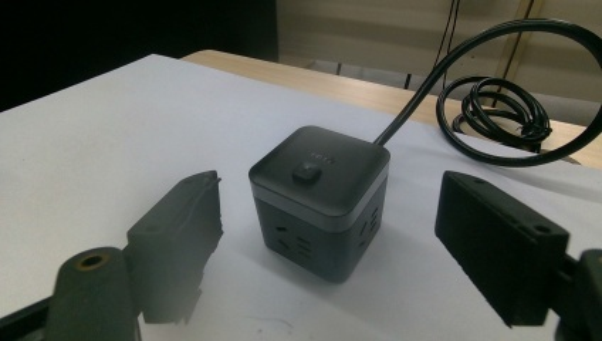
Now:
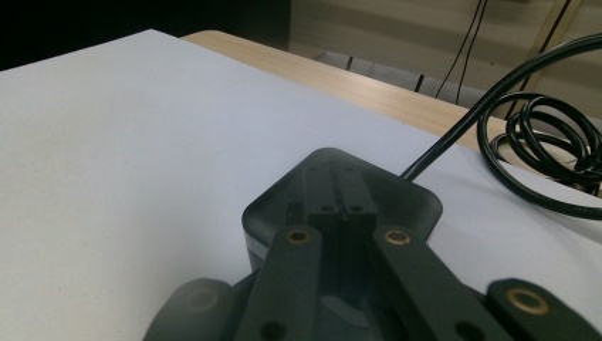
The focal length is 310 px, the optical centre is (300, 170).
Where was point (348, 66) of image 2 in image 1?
[338, 71]
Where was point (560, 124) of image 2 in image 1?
[506, 99]
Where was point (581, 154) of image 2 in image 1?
[525, 121]
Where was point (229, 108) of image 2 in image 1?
[229, 113]
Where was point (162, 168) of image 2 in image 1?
[180, 163]
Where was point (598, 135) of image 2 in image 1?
[537, 105]
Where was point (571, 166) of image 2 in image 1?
[518, 133]
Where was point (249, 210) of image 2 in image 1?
[253, 170]
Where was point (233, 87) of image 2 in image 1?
[231, 95]
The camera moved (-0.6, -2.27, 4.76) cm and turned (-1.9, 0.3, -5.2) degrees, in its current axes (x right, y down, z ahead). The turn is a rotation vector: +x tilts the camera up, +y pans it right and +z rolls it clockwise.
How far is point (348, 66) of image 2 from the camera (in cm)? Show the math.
Match in image 1: (338, 71)
Lens distortion: small
Without the rotation = (338, 71) rotated by (1.9, -0.3, 5.2) degrees = (346, 63)
Disparity in y = 63 - 66 = -3 px, too small to triangulate
Depth ≈ 163.7 cm
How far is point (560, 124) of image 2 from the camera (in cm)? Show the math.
Match in image 1: (506, 99)
Lens distortion: small
Without the rotation = (506, 99) rotated by (1.9, -0.3, 5.2) degrees = (511, 107)
Disparity in x = 511 - 560 = -49 px
Pixels from centre = 511 - 300 = 211 px
Depth = (focal length * move right - pixels from centre * move ahead) / disparity = (310 * (-0.6) - 211 * 4.76) / (-49) = (-186 - 1004.36) / (-49) = -1190.36 / (-49) = 24.3 cm
